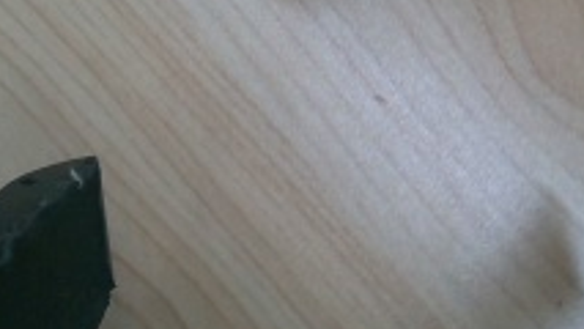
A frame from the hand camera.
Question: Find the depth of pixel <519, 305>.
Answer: 11 cm

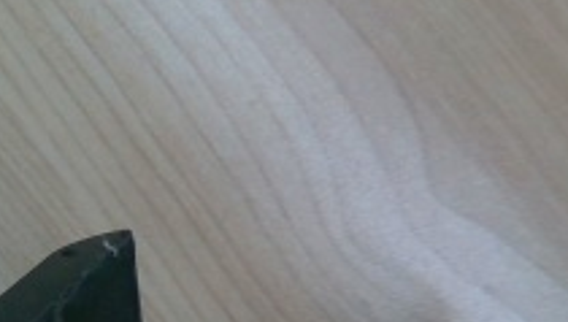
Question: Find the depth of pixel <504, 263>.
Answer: 15 cm

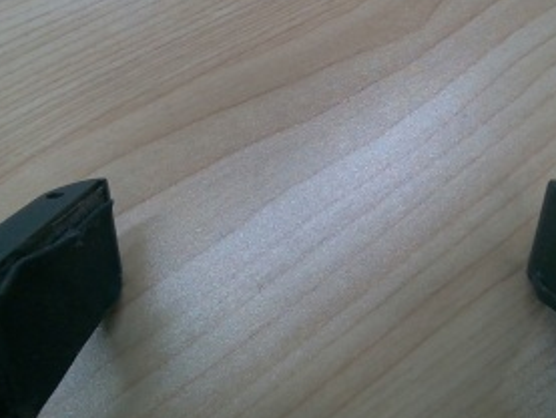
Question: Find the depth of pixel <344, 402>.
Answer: 12 cm

